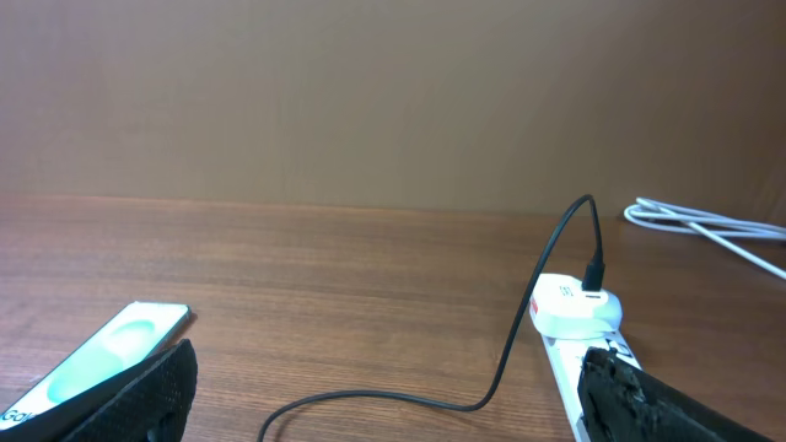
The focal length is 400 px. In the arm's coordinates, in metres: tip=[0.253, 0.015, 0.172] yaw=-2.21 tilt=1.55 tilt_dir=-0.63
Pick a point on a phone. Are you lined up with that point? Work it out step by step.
Phone: pixel (135, 333)
Spot straight below the gripper: below the picture
Offset right in the picture ≈ -0.232 m
Offset up in the picture ≈ 0.209 m
Picture right, in the arm's axes = (cos(yaw), sin(yaw)) = (cos(-2.21), sin(-2.21)) = (-0.597, -0.803)
Picture up, in the arm's axes = (-sin(yaw), cos(yaw)) = (0.803, -0.597)
Move = offset right × picture right + offset up × picture up = -0.232 × (-0.597, -0.803) + 0.209 × (0.803, -0.597) = (0.306, 0.062) m
Goal = tip + move = (0.253, 0.015) + (0.306, 0.062) = (0.559, 0.077) m
Distance to move = √(0.306² + 0.062²) = 0.312 m
Lined up (within 0.02 m)? 0.312 ≥ 0.02, so no
